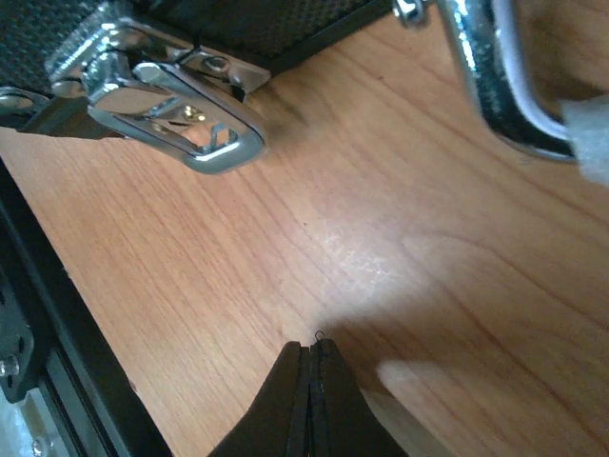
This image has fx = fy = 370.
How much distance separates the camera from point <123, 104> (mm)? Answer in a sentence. Point <123, 104> has a depth from the camera of 70 mm.
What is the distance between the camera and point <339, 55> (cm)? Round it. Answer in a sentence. From the lens, point <339, 55> is about 9 cm away.
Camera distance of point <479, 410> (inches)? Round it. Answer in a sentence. The camera sees point <479, 410> at a depth of 3 in.
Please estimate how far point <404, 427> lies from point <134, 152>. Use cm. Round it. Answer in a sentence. As the crow flies, point <404, 427> to point <134, 152> is 12 cm.
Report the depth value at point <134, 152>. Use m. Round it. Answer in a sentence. From the lens, point <134, 152> is about 0.14 m away.
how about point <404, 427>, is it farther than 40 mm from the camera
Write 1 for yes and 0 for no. 1
